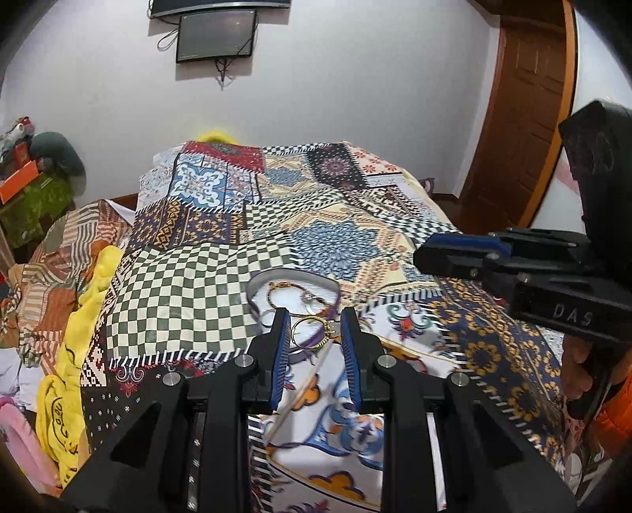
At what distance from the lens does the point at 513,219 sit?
1.379m

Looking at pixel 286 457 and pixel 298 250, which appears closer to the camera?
pixel 286 457

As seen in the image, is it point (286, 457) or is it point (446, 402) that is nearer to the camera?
point (446, 402)

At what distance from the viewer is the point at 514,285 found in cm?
7.7

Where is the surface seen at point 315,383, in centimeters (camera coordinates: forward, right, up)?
(19.9, -0.1, -11.8)

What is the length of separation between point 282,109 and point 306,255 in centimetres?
121.8

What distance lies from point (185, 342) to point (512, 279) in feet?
0.895

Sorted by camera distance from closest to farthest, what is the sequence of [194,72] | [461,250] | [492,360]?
1. [461,250]
2. [492,360]
3. [194,72]

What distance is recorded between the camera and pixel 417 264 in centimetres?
13.4

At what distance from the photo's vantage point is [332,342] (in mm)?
233

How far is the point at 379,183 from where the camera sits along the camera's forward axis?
2.214 ft

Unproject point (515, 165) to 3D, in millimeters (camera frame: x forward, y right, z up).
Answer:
(1288, 1506, 672)

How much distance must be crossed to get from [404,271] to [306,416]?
19.9 centimetres

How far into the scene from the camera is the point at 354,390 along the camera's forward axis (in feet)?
0.246

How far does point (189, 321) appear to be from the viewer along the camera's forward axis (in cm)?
23.8

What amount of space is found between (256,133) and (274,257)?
3.936 ft

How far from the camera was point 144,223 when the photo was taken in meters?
0.396
